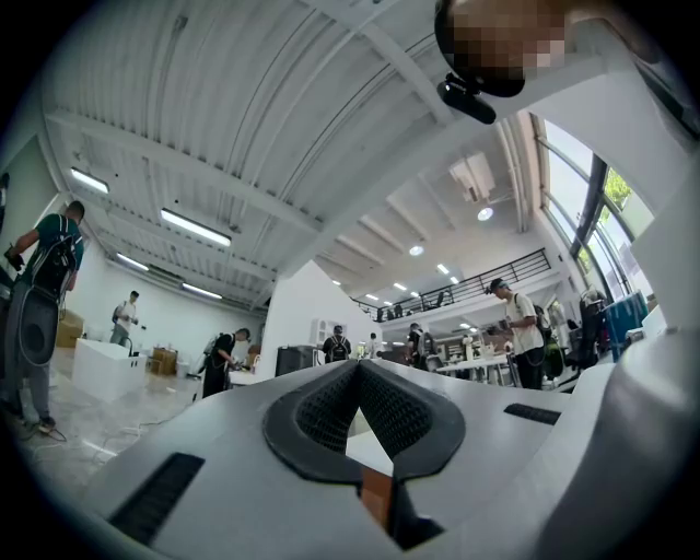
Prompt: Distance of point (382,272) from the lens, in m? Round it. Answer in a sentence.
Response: The camera is 8.5 metres from point (382,272).

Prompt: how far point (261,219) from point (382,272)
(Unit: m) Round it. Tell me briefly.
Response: 7.0 metres

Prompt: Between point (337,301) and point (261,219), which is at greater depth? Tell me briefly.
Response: Point (337,301), by depth.

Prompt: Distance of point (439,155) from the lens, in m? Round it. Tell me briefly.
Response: Close to 1.2 metres.

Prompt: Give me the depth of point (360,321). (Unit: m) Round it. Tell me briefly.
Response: About 5.3 metres from the camera.

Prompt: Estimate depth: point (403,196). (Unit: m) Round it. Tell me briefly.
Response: Close to 5.2 metres.

